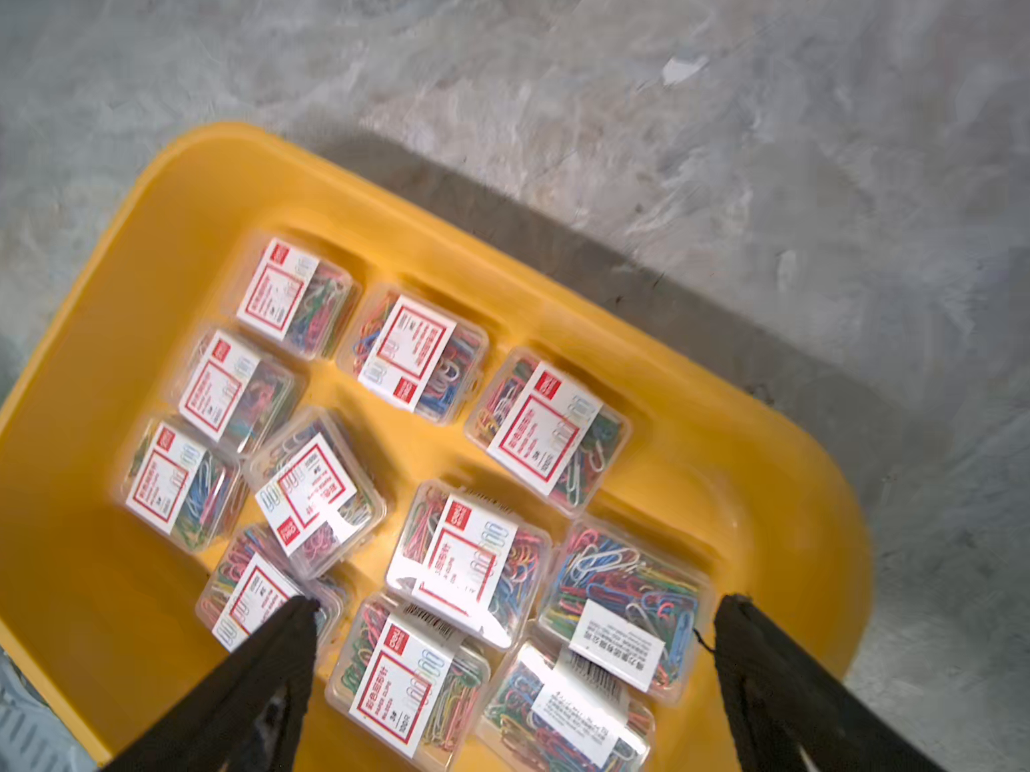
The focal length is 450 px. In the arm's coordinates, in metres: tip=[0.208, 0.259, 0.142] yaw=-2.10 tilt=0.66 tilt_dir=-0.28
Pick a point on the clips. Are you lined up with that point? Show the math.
Clips: at (468, 561)
Going straight down, the gripper lands at: (560, 523)
Gap right in the image ≈ -0.040 m
Gap up in the image ≈ -0.013 m
Image right, in the arm's axes = (cos(yaw), sin(yaw)) = (cos(-2.10), sin(-2.10)) = (-0.505, -0.863)
Image up, in the arm's axes = (-sin(yaw), cos(yaw)) = (0.863, -0.505)
Move = gap right * image right + gap up * image up = -0.040 * (-0.505, -0.863) + (-0.013) * (0.863, -0.505) = (0.009, 0.041) m
New position = tip + move = (0.208, 0.259) + (0.009, 0.041) = (0.217, 0.300) m
Length of the move = sqrt(0.009^2 + 0.041^2) = 0.042 m
Lined up (within 0.02 m)? 0.042 >= 0.02, so no
